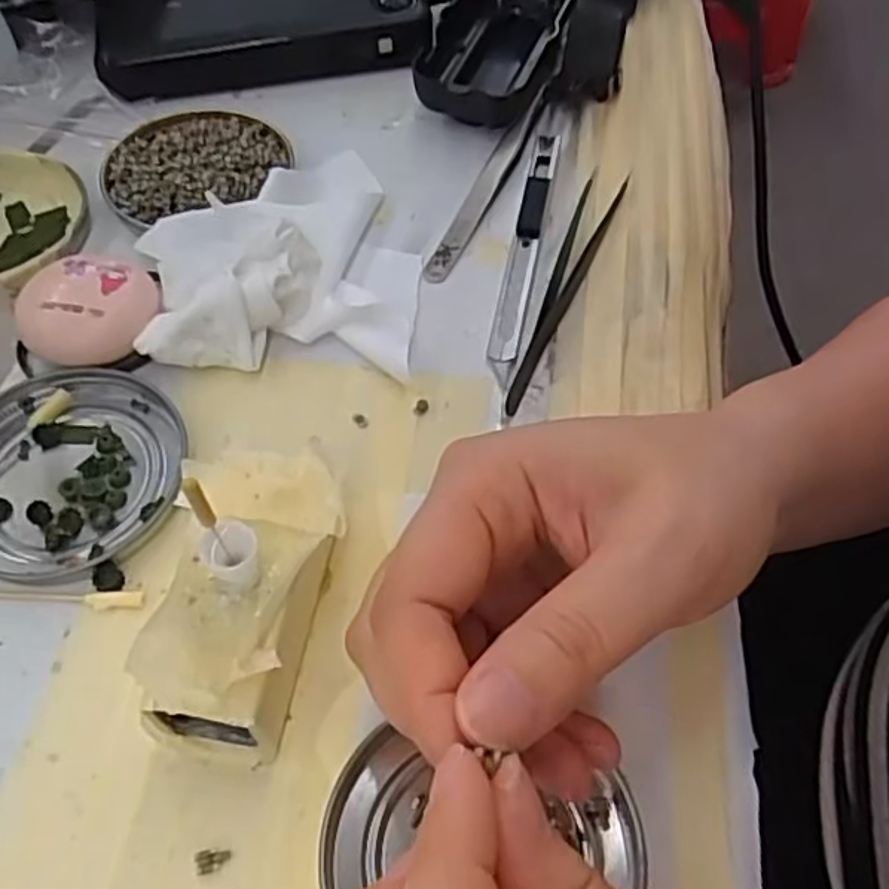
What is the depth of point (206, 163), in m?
0.358
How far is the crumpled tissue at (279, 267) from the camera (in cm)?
33.2
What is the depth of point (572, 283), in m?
0.322
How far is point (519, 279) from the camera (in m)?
0.337
